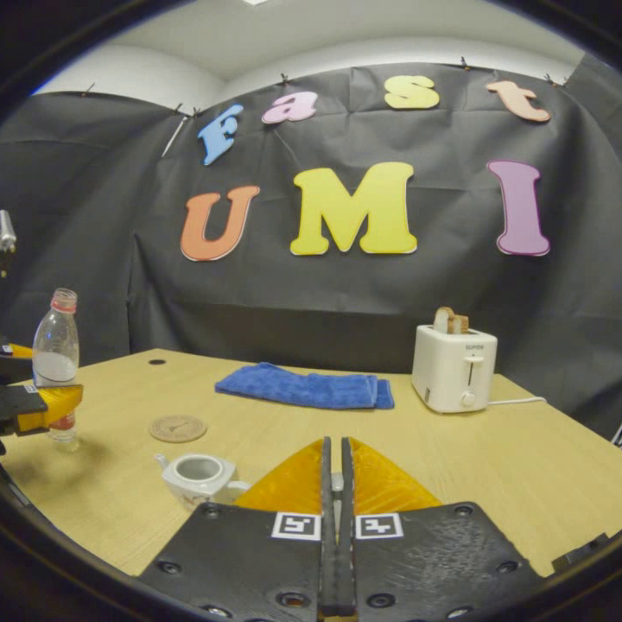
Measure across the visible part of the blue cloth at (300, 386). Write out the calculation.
Actual size: about 36.1 cm
Edge pixels: (226, 377), (392, 397)
Apparent size = sqrt((392 - 226)^2 + (397 - 377)^2) = 167 px
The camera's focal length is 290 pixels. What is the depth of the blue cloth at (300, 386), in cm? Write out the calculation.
Distance = focal length * actual size / apparent size = 290 * 36.1 / 167 = 62.7 cm
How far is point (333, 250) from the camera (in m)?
0.756
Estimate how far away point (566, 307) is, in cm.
55.4
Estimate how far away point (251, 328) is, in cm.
85.0
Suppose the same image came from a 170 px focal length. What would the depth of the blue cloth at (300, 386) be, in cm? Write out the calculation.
Distance = focal length * actual size / apparent size = 170 * 36.1 / 167 = 36.7 cm
